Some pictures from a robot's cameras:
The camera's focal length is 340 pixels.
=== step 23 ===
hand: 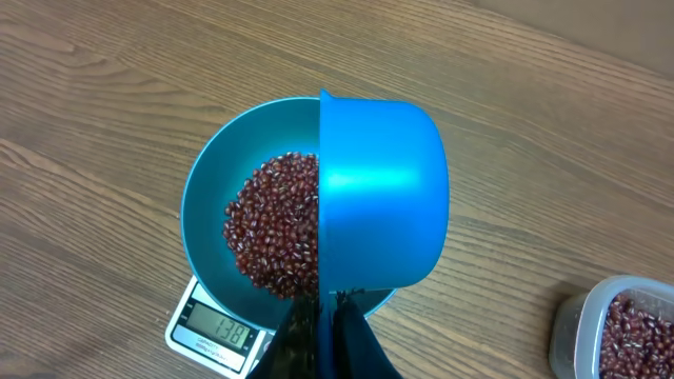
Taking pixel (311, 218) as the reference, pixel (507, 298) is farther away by 0.047m.
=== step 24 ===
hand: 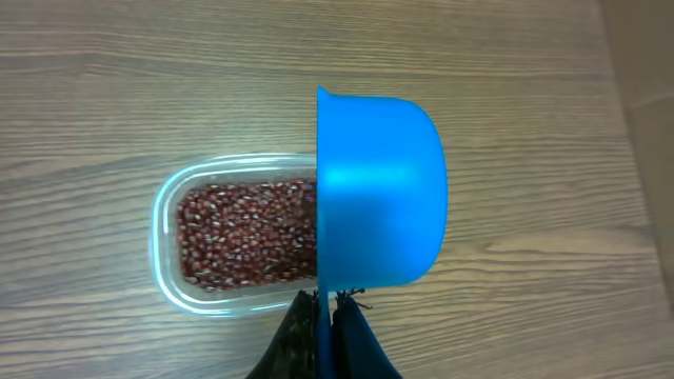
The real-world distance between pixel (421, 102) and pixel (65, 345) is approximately 0.410m.
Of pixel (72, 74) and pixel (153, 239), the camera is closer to pixel (153, 239).
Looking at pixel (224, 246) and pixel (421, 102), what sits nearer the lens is pixel (224, 246).
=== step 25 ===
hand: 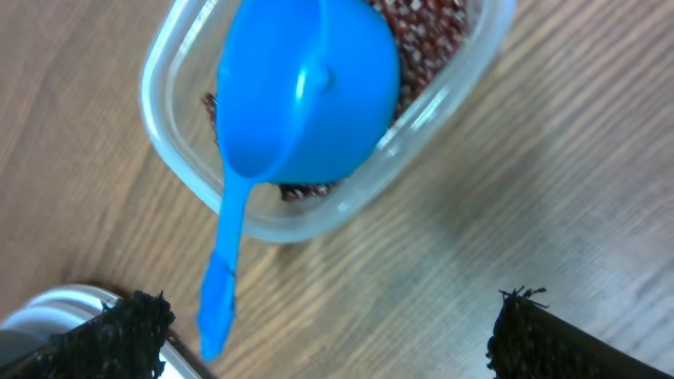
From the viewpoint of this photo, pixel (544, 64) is 0.181m away.
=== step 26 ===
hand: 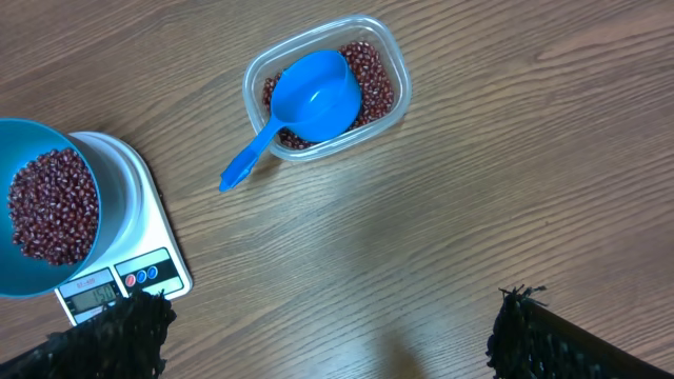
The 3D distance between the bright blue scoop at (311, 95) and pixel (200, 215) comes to 0.202m.
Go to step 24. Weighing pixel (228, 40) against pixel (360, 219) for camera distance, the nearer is pixel (360, 219).
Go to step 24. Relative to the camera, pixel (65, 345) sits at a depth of 0.278m.
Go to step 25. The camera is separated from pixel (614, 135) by 0.179m.
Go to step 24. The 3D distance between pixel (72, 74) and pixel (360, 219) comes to 0.354m.
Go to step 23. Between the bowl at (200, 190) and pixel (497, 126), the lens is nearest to the bowl at (200, 190).
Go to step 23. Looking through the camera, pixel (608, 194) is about 0.360m away.
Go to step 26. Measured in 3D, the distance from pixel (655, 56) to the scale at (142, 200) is 0.615m.
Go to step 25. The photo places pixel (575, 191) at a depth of 0.187m.
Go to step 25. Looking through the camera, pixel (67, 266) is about 0.282m away.
